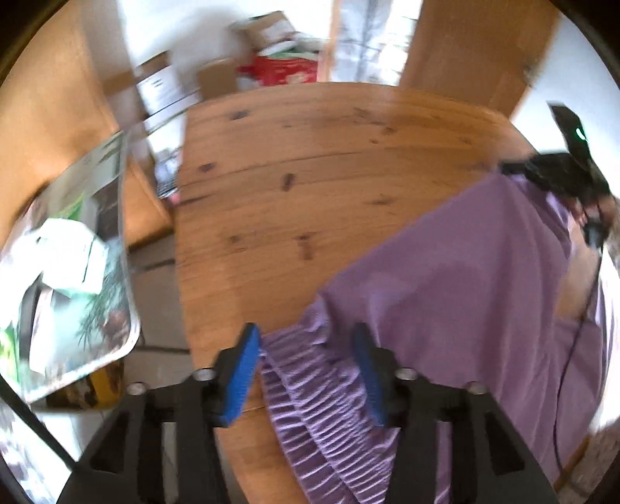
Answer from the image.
<question>camera to the gathered elastic waistband @ <310, 372> distance pls
Report lengths in millimeters. Return JSON.</question>
<answer>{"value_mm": 117}</answer>
<question>Checking: how far is the spot at <138, 223> from my camera right now, in millimeters? Return JSON.</question>
<answer>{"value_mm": 772}</answer>
<question>Identify whichever of the spot at <185, 342> and the spot at <344, 133> lies farther from the camera. Return JSON.</question>
<answer>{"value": "spot at <185, 342>"}</answer>
<question>How far from the gathered elastic waistband @ <310, 372> is the spot at <372, 84>, in millimeters? Return JSON.</question>
<answer>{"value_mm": 424}</answer>
<question>What's the distance to the spot at <229, 81> from the camera position, in millimeters? Return JSON.</question>
<answer>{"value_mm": 720}</answer>
